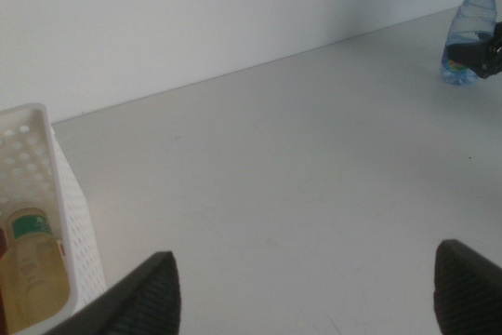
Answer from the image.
1. I wonder which is closer to the gripper fingertips, the green neck label or the yellow bottle.
yellow bottle
